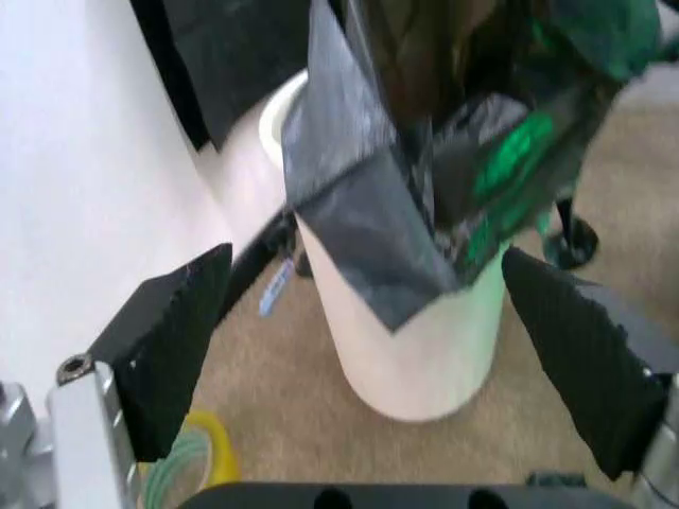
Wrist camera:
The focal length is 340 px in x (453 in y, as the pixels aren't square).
Question: For this image, determine the depth of the bin at 418,350. I need it in millimeters.
Answer: Roughly 333 mm.

Question: Estimate, in the real 3D scene, the distance from the bin at 418,350 to the point at 585,217. I need it in millimeters.
Answer: Roughly 403 mm.

Question: Let me know the depth of the point at 468,415. I need it in millimeters.
Answer: Roughly 397 mm.

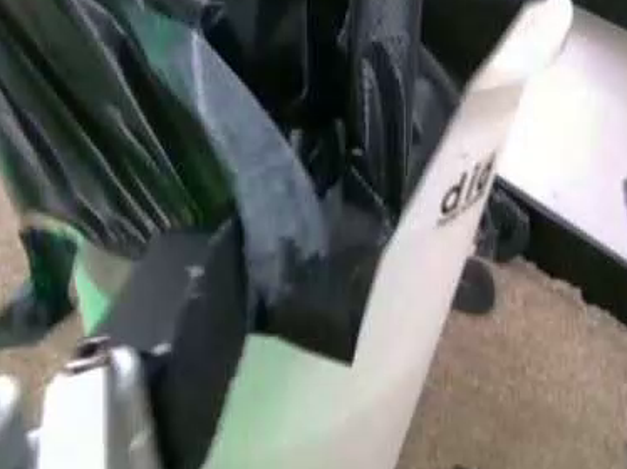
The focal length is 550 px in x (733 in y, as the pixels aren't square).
Question: For this image, determine the depth of the point at 567,461. I need it in millimeters.
Answer: Roughly 420 mm.

Question: Estimate, in the real 3D scene, the distance from the point at 540,285 to the point at 567,461. I need it in millimeters.
Answer: Roughly 160 mm.

Question: Let me know the depth of the point at 622,161. I need it in millimeters.
Answer: Roughly 480 mm.

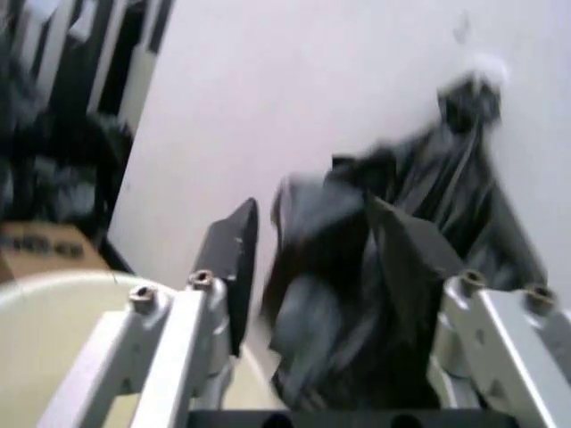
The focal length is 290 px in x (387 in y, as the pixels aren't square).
Question: For this image, determine the depth of the point at 185,174. I need it in millimeters.
Answer: Roughly 712 mm.

Question: Estimate, in the real 3D scene, the distance from the point at 95,41 to the point at 323,65. I need it in millimeters.
Answer: Roughly 953 mm.

Question: Let me know the depth of the point at 507,155. I need it in millimeters.
Answer: Roughly 393 mm.

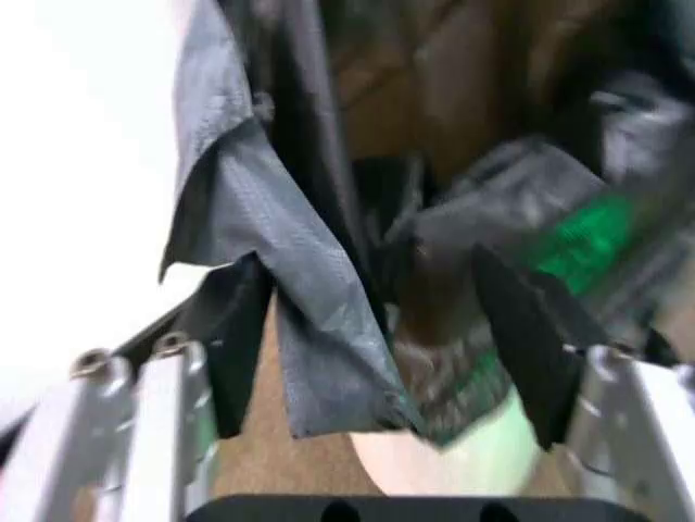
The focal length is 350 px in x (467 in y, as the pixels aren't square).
Question: For this image, determine the depth of the point at 158,188. I need it in millimeters.
Answer: Roughly 435 mm.

Question: Estimate, in the real 3D scene, the distance from the point at 79,110 to the point at 63,149. I need it in millimeters.
Answer: Roughly 35 mm.

Question: Let me know the depth of the point at 83,190. I need it in millimeters.
Answer: Roughly 386 mm.

